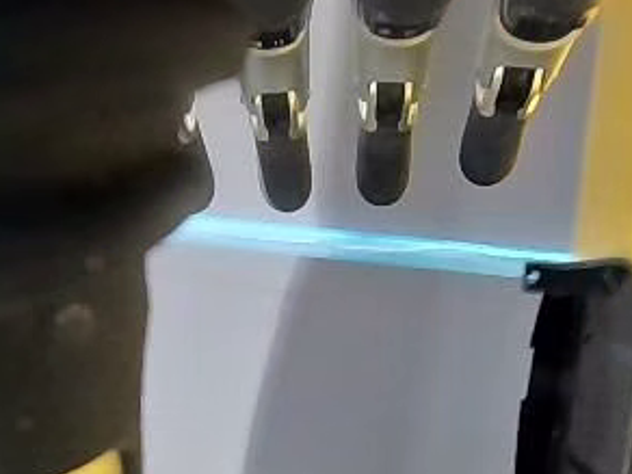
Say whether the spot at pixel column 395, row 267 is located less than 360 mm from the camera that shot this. No.
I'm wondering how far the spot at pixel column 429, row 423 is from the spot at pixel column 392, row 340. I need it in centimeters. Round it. The direct distance between the spot at pixel column 392, row 340 and the spot at pixel column 429, row 423 works out to 10 cm.
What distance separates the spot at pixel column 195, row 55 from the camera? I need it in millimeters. Along the camera's viewing axis, the spot at pixel column 195, row 55 is 49 mm out.
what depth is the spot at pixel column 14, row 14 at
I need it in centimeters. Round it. The spot at pixel column 14, row 14 is at a depth of 4 cm.
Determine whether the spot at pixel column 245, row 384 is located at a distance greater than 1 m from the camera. No.
